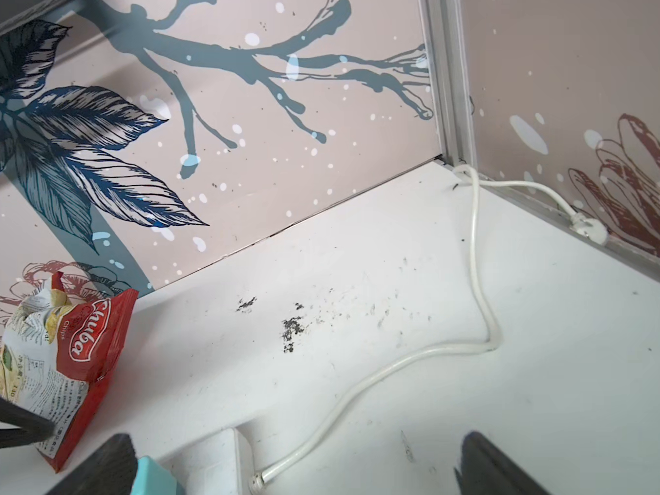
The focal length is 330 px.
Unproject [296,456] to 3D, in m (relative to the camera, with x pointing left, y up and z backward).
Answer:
(0.026, -0.147, -0.240)

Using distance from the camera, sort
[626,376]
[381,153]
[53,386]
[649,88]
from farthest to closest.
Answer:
[381,153] > [53,386] > [649,88] > [626,376]

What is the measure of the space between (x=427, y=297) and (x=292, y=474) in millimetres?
188

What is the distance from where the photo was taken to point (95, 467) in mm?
70

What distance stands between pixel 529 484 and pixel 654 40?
326 mm

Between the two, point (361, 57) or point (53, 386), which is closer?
point (53, 386)

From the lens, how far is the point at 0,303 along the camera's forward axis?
51.3 centimetres

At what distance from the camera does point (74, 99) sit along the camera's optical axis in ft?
1.417

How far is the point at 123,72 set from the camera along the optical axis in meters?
0.434

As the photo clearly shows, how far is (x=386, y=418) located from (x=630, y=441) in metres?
0.136

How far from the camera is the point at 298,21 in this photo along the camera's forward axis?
1.512 feet

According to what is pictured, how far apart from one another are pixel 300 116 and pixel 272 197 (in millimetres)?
129

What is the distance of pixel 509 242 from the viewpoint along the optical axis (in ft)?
1.155

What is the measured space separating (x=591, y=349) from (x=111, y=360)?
43.6 centimetres

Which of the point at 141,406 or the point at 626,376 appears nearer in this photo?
the point at 626,376

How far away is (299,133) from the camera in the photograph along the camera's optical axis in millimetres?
525

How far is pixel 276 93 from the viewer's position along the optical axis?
1.617 ft

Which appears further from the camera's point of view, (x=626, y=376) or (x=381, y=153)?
(x=381, y=153)

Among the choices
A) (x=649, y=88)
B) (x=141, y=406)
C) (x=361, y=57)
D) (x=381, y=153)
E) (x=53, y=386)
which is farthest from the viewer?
(x=381, y=153)

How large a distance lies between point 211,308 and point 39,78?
371 mm

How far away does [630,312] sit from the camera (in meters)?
0.259

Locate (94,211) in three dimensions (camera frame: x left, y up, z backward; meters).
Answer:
(0.381, 0.055, -0.496)

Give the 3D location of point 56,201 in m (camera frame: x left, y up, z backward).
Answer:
(0.429, 0.068, -0.477)
